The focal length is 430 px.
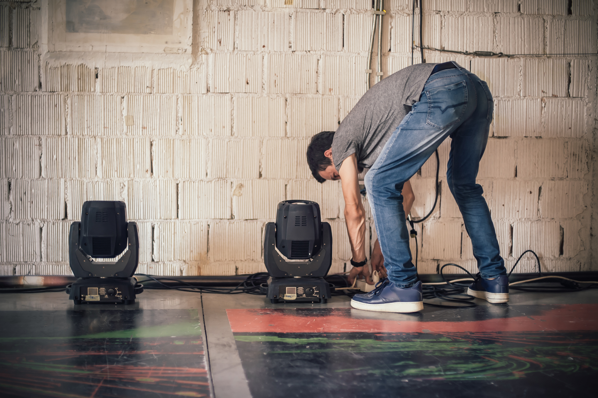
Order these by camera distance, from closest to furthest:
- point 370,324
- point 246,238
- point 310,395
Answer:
point 310,395, point 370,324, point 246,238

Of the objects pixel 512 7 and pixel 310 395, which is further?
pixel 512 7

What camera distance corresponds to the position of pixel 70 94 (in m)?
2.64

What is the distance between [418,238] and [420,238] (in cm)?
1

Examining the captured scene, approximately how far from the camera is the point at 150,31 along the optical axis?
104 inches

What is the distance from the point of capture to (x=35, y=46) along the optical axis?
8.54ft

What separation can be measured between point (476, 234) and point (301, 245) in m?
0.91

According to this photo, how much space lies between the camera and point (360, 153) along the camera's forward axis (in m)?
2.27

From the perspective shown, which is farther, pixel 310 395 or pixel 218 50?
pixel 218 50

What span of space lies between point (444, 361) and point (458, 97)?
111 cm

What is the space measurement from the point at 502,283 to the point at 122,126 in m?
2.36

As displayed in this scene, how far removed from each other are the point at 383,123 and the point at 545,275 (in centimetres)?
166

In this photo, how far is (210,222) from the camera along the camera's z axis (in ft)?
8.98

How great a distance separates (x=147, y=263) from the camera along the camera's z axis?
2715 mm

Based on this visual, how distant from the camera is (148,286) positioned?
104 inches

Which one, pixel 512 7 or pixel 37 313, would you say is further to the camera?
pixel 512 7

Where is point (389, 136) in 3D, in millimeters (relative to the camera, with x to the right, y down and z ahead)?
(462, -320, 2199)

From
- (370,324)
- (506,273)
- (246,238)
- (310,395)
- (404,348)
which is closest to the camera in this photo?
(310,395)

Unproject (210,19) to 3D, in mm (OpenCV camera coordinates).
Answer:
(-544, -1109, 2674)

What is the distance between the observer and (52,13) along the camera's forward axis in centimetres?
259

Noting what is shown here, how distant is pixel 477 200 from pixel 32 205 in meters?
2.58

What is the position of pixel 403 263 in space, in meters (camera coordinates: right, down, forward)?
(0.48, 0.30, 1.99)

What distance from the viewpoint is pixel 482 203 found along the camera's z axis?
7.29 feet
